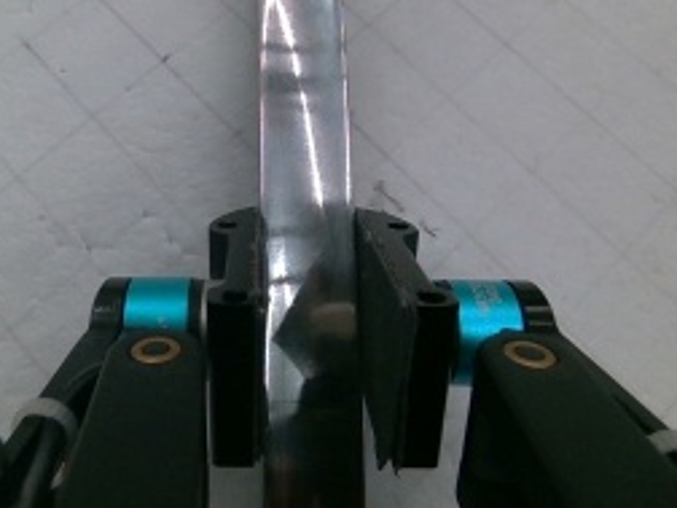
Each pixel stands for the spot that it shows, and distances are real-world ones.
[INFO] the spot at column 1, row 310–the spot at column 286, row 65 distance: 7.0 centimeters
[INFO] the spot at column 299, row 251 depth (from camera): 9.5 centimeters
[INFO] the spot at column 364, row 116 depth value: 12.4 centimeters
[INFO] straight-line distance the spot at column 538, row 361 to the spot at column 364, row 116: 7.1 centimeters
[INFO] the spot at column 1, row 310 depth: 10.3 centimeters
[INFO] sensor-to-spot at column 538, row 361 distance: 6.9 centimeters
[INFO] true distance the spot at column 339, row 401 to the spot at column 299, row 251: 2.4 centimeters
